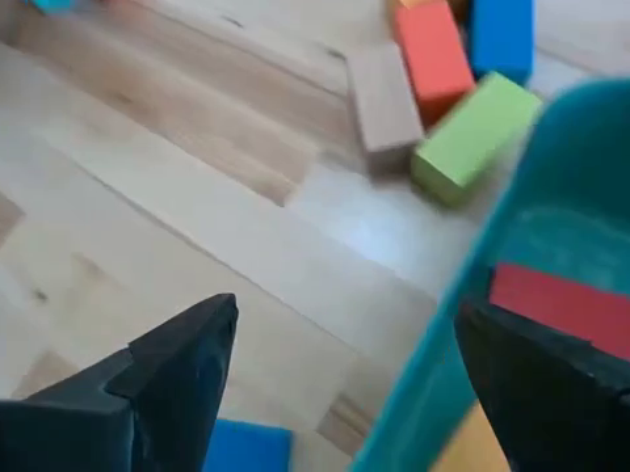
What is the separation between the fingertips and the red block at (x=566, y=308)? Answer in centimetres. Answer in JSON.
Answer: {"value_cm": 12.8}
